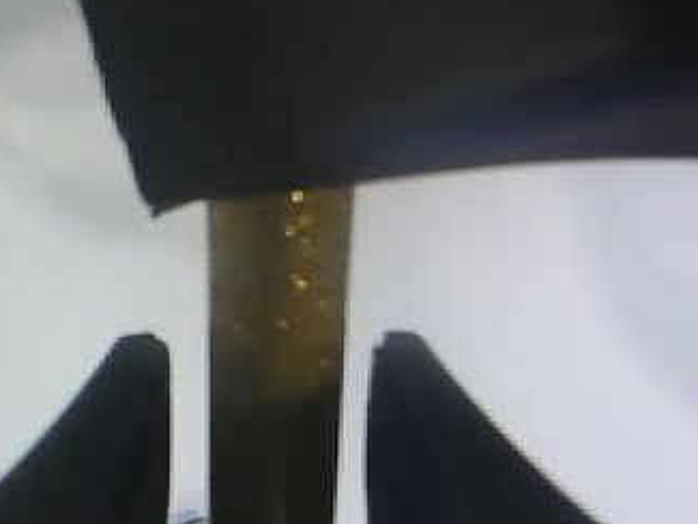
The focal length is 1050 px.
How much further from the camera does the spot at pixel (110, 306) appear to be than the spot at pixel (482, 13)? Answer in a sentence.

The spot at pixel (110, 306) is farther from the camera than the spot at pixel (482, 13) by 30.1 centimeters.

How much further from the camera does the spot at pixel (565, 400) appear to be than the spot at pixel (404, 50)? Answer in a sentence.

The spot at pixel (565, 400) is farther from the camera than the spot at pixel (404, 50) by 35.2 centimeters.

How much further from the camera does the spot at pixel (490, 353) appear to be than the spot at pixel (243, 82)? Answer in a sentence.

The spot at pixel (490, 353) is farther from the camera than the spot at pixel (243, 82) by 34.3 centimeters.

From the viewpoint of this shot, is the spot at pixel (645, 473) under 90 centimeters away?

Yes

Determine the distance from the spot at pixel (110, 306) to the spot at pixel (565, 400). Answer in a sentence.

Between the spot at pixel (110, 306) and the spot at pixel (565, 400), the distance is 18.4 centimeters.

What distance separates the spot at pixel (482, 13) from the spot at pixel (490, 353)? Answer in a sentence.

The segment joining the spot at pixel (482, 13) and the spot at pixel (490, 353) has a length of 35.4 centimeters.

